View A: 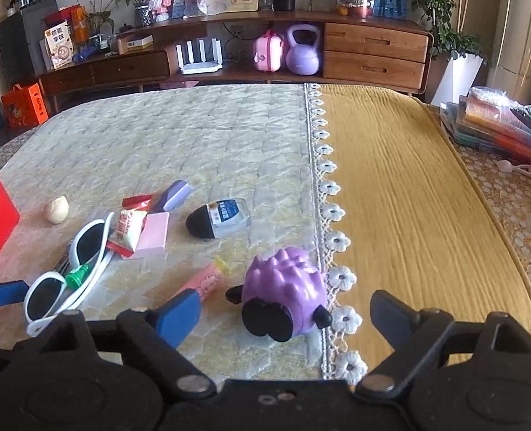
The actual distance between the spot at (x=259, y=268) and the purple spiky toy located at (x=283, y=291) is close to 2.2 centimetres.
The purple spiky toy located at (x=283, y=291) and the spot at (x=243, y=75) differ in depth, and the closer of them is the purple spiky toy located at (x=283, y=291).
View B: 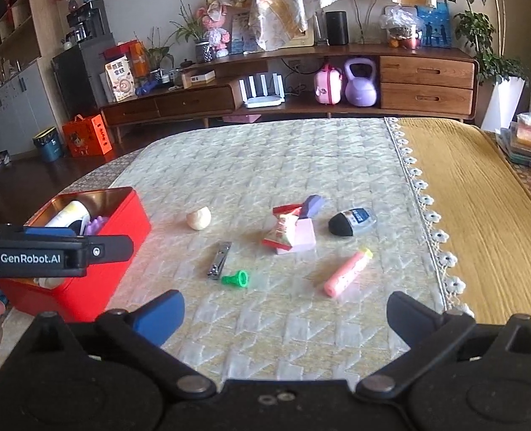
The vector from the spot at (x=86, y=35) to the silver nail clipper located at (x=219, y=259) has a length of 260.4 centimetres.
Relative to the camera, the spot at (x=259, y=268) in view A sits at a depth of 18.2 centimetres.
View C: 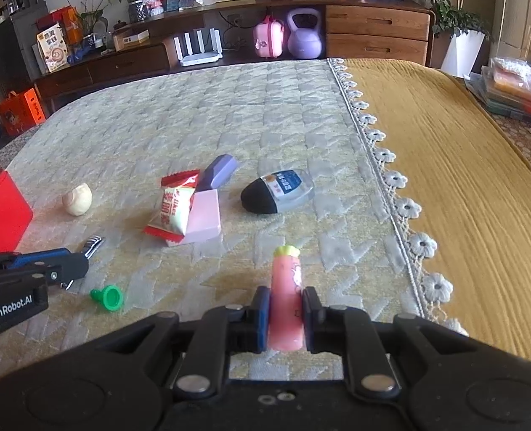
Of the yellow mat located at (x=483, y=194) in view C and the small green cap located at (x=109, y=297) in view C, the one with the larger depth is the yellow mat.
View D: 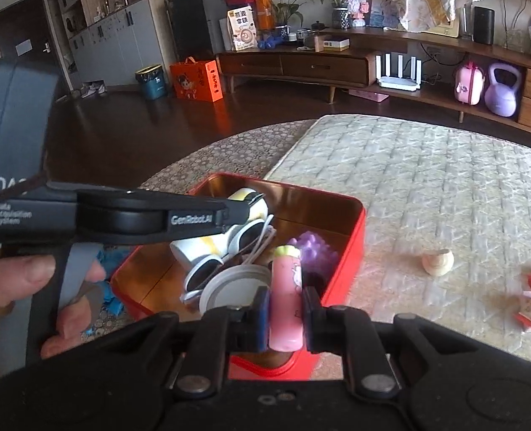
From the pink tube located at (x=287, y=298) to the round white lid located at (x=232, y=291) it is 15.3 centimetres.
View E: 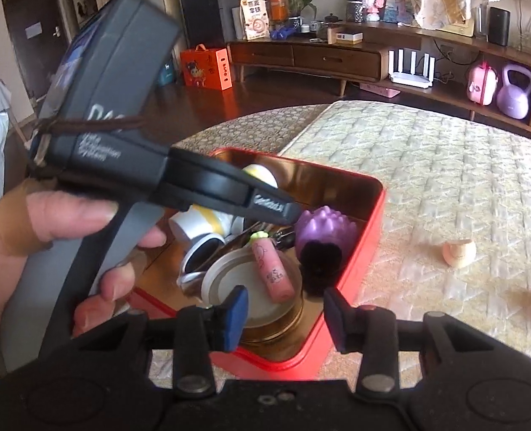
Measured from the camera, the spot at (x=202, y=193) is 12.3 centimetres away.
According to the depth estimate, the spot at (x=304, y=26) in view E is 179.9 centimetres from the camera.
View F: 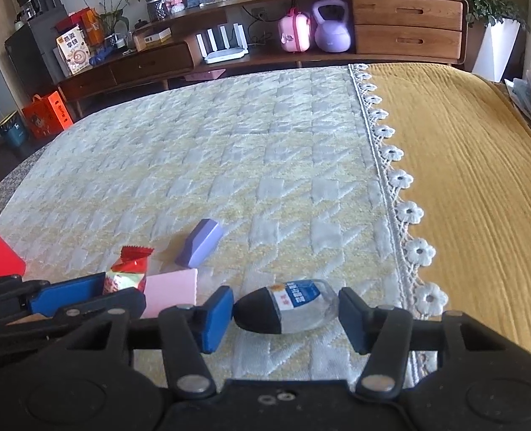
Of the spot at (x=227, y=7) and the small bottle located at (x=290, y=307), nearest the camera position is the small bottle located at (x=290, y=307).
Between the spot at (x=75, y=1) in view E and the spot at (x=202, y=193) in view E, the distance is 526.7 centimetres.
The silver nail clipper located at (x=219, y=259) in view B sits 33.4 centimetres from the camera.
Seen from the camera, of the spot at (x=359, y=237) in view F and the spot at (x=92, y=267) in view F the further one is the spot at (x=92, y=267) in view F.
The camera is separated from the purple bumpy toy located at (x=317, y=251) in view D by 26.0 centimetres.
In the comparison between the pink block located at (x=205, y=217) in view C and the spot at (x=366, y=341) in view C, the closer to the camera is the spot at (x=366, y=341) in view C.
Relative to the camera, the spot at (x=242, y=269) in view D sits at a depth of 28.9 centimetres.
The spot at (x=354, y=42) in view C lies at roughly 128.6 centimetres from the camera.
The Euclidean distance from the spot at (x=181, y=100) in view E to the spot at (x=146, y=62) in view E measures 229.1 centimetres.
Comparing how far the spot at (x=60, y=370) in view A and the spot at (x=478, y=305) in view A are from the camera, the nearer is the spot at (x=60, y=370) in view A.
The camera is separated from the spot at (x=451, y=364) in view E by 5.4 centimetres.
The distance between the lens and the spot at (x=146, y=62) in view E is 10.1 centimetres.
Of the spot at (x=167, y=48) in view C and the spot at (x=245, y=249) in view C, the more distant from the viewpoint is the spot at (x=167, y=48) in view C.
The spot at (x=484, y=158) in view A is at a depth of 33.9 centimetres.
